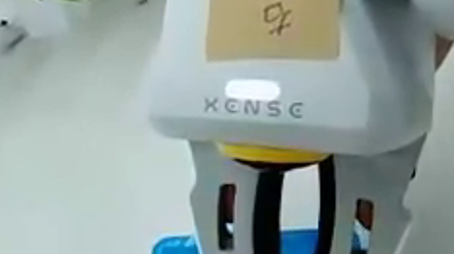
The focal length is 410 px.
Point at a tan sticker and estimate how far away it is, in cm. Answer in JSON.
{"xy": [278, 18], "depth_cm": 7.3}
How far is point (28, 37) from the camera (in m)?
0.556
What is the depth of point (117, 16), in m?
0.529
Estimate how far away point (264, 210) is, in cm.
15.8
